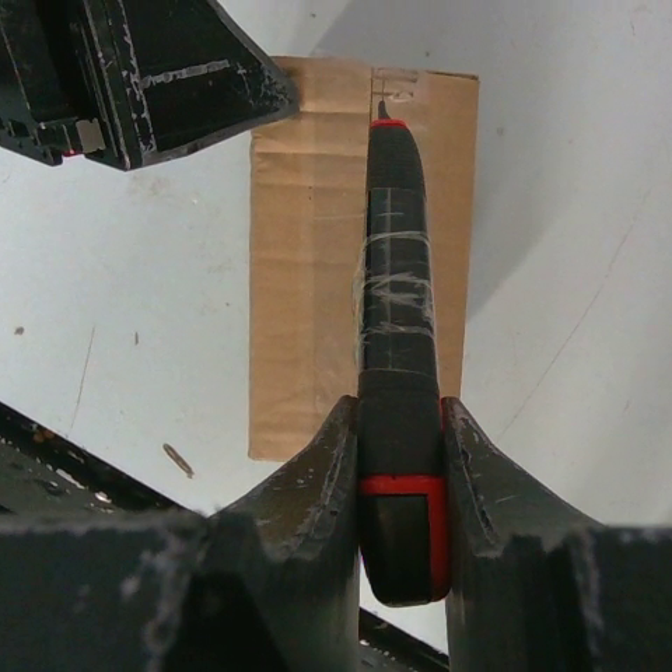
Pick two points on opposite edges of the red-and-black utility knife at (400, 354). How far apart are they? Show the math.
Physical span ≈ 1.6 cm
Endpoints: (360, 357), (435, 352)
Span in pixels = sqrt((435 - 360)^2 + (357 - 352)^2) = 75 px
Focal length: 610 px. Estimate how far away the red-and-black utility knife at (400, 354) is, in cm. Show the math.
Distance = focal length * physical span / span in pixels = 610 * 1.6 / 75 = 13.0 cm
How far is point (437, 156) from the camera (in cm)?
25.5
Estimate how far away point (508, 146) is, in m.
0.385
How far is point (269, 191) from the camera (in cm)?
25.0
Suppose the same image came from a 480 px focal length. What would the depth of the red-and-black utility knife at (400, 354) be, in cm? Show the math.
Distance = focal length * physical span / span in pixels = 480 * 1.6 / 75 = 10.2 cm
